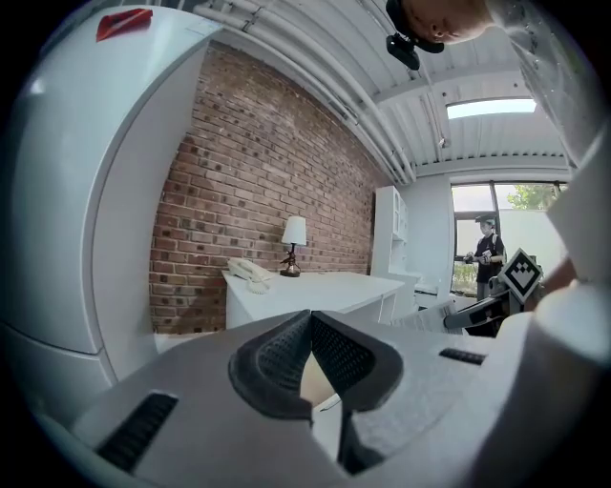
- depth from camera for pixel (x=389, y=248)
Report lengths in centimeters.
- approximately 162.8 centimeters
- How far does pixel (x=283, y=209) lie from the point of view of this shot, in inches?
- approximately 38.7 inches
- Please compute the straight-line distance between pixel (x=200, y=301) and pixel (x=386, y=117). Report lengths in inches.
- approximately 109.3 inches
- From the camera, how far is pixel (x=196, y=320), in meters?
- approximately 0.625 meters
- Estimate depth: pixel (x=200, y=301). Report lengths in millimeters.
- approximately 652 millimeters
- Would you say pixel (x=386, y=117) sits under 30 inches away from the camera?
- no
